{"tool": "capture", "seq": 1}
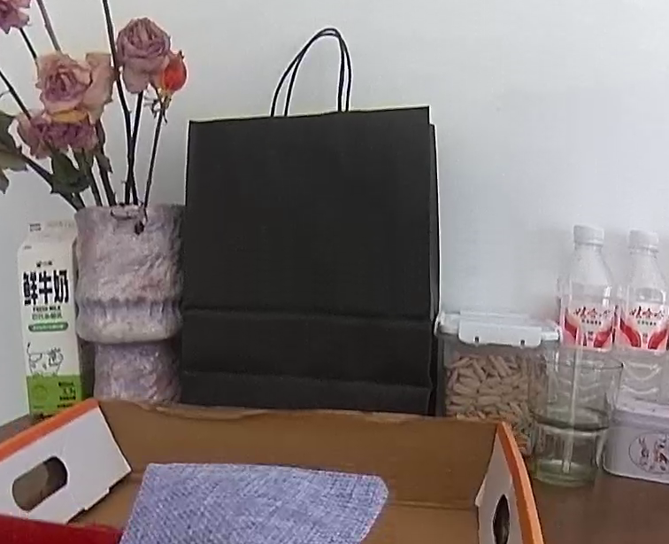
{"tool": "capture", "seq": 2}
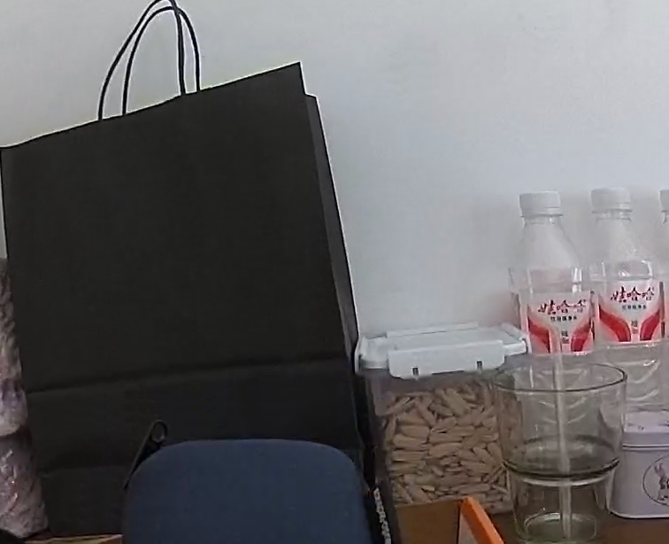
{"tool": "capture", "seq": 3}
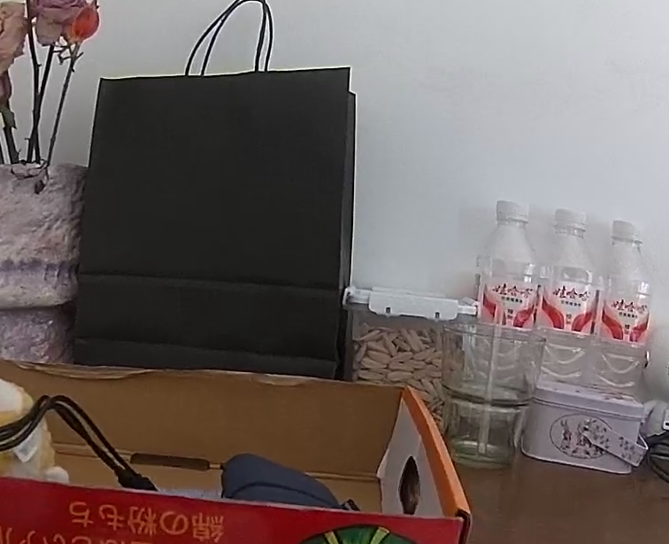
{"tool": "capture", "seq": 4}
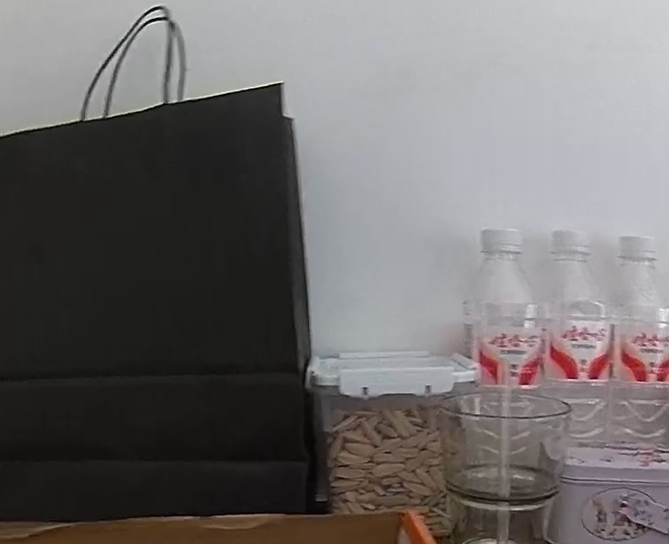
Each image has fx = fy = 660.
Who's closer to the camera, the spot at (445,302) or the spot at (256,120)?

The spot at (256,120).

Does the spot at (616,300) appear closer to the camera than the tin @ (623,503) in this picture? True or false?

False.

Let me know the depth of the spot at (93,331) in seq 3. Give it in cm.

60.0 centimeters.

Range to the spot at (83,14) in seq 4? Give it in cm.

56.9 centimeters.

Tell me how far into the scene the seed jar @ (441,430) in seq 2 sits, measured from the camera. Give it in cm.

43.1 centimeters.

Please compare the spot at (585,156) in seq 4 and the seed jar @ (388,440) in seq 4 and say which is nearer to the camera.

The seed jar @ (388,440) in seq 4.

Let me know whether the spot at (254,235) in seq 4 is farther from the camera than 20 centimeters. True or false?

True.

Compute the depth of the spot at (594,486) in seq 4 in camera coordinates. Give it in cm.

41.2 centimeters.

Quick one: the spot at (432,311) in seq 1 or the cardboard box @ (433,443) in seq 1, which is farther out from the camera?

The spot at (432,311) in seq 1.

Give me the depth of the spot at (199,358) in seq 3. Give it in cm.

58.9 centimeters.

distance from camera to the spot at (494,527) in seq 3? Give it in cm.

38.6 centimeters.

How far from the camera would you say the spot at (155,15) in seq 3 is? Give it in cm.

70.2 centimeters.

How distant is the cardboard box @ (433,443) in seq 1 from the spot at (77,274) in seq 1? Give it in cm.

46.5 centimeters.

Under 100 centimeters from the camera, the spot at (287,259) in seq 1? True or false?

True.

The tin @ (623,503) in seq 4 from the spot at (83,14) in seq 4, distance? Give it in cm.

61.4 centimeters.

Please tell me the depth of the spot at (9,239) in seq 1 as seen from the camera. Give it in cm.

83.3 centimeters.

